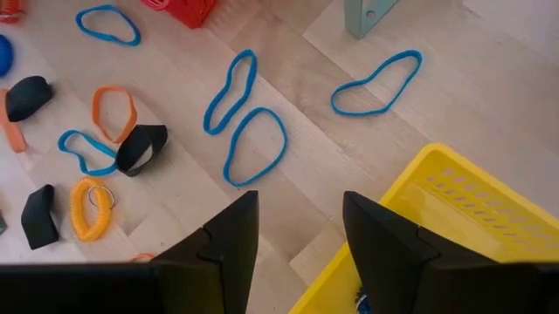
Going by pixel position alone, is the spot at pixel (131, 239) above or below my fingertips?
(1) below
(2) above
(1)
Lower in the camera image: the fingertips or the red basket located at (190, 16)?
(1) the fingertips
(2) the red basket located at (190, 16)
(1)
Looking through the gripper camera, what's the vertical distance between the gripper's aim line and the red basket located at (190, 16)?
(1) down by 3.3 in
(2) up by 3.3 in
(2)
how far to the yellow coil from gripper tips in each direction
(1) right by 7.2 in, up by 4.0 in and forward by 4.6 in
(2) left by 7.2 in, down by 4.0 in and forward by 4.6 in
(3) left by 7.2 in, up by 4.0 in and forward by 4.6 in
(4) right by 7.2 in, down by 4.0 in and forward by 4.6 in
(2)
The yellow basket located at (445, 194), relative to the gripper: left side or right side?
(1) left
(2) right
(2)
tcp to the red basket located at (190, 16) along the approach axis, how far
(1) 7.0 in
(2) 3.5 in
(1)
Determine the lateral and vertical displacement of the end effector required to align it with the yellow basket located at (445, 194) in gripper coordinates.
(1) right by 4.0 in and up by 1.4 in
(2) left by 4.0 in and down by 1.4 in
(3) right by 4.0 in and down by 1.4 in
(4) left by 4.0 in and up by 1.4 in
(3)
